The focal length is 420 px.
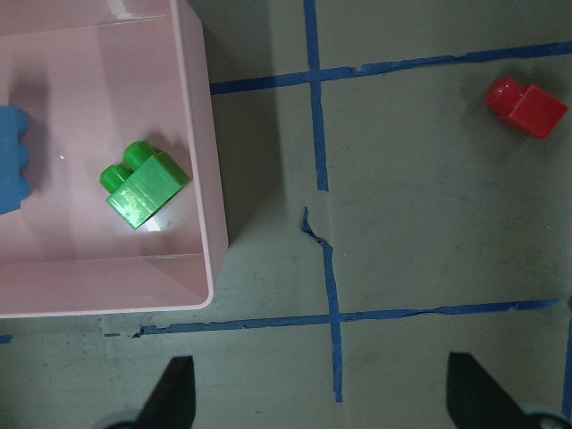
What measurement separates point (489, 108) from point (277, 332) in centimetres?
29.4

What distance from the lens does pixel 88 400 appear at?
18.03 inches

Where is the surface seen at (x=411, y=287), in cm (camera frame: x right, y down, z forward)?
(12.3, 7.2, 41.3)

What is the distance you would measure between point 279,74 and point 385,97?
0.096 m

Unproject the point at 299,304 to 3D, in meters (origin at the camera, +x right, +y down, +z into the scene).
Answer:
(0.012, 0.091, 0.421)

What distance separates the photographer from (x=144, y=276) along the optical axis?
377 millimetres

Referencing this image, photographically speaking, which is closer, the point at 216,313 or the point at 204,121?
the point at 204,121

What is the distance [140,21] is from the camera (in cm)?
35.6

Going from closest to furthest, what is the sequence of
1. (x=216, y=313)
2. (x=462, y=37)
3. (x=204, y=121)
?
(x=204, y=121) < (x=462, y=37) < (x=216, y=313)

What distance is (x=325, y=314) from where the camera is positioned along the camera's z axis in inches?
16.64

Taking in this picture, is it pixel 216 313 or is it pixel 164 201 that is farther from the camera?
pixel 216 313

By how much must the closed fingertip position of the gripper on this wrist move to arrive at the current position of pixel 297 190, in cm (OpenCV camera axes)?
(-0.3, -8.0, 23.1)

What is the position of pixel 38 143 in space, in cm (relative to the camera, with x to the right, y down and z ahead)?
(-23.2, -6.6, 38.6)

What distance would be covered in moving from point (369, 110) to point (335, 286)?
0.172m

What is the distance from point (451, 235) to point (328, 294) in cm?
13.2

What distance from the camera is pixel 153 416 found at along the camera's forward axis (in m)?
0.110

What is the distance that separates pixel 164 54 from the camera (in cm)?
36.3

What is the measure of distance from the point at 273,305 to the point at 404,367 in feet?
0.503

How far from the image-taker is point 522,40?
13.88 inches

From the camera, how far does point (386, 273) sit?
0.410m

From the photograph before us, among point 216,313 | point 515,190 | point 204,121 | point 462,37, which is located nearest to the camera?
point 204,121

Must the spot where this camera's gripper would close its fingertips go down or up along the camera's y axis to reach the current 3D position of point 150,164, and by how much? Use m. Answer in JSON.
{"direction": "up", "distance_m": 0.099}

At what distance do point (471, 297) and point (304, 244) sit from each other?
17.5 centimetres

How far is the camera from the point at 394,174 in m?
0.384

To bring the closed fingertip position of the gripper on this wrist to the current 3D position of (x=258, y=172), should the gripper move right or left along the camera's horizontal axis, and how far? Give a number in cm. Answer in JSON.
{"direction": "left", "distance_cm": 3.9}

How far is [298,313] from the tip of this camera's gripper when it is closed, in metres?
0.267
